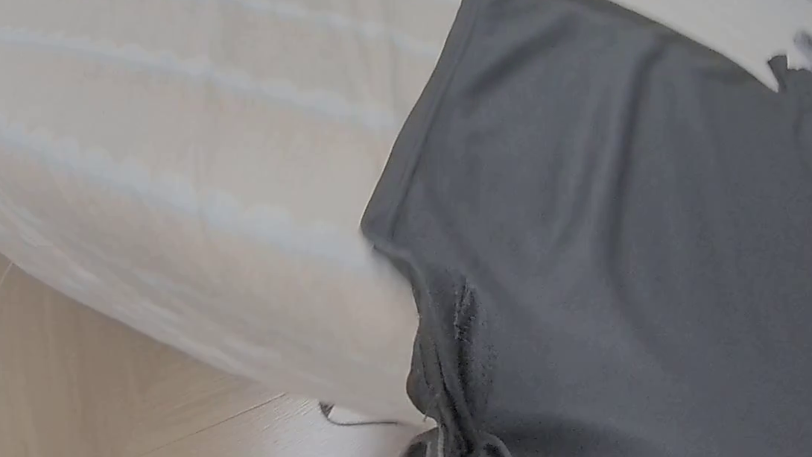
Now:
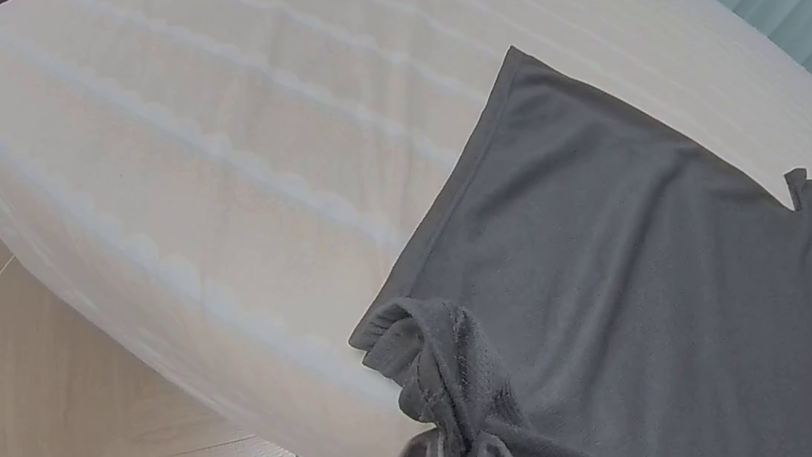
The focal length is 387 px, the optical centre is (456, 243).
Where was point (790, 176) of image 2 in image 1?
[771, 62]
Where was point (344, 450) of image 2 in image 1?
[367, 355]
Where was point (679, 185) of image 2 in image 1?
[664, 64]
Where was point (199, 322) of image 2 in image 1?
[199, 234]
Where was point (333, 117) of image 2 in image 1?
[310, 27]
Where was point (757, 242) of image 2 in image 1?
[748, 116]
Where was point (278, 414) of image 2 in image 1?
[295, 322]
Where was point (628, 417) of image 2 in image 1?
[655, 270]
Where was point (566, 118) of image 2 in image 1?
[542, 9]
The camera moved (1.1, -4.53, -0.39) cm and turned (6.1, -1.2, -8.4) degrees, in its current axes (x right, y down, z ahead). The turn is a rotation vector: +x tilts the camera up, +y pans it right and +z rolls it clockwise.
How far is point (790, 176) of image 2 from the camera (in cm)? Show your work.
Match in image 1: (771, 62)
Lens distortion: too large to triangulate
Estimated depth ≈ 41.3 cm
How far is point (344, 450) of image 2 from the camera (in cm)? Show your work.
Match in image 1: (367, 355)
Lens distortion: too large to triangulate
Estimated depth ≈ 19.6 cm
